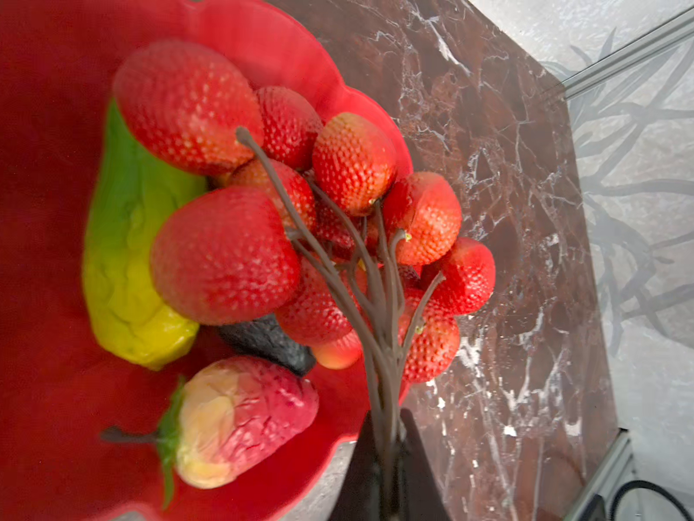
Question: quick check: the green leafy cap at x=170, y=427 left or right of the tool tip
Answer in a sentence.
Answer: Horizontally, the green leafy cap at x=170, y=427 is offset from the gripper to the left.

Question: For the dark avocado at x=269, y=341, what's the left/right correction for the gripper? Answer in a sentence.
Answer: Lining my fingers up with the dark avocado at x=269, y=341 takes a sideways move of 64 millimeters left.

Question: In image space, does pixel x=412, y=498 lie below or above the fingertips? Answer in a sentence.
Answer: Pixel x=412, y=498 appears below the fingertips in the photo.

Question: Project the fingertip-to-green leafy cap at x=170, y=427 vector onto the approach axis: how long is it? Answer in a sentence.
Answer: Only counting the approach direction, the green leafy cap at x=170, y=427 is forward of the fingertip plane by 19 millimeters.

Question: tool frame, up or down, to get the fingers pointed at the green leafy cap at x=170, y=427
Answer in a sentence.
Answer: To aim directly at the green leafy cap at x=170, y=427, the end effector must shift, in its own frame, down.

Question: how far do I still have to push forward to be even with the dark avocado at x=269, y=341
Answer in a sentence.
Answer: The remaining forward travel before the fingers are even with the dark avocado at x=269, y=341 is 63 millimeters.

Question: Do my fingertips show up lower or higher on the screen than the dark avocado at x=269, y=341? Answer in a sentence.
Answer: The fingertips are lower in the 2D image.

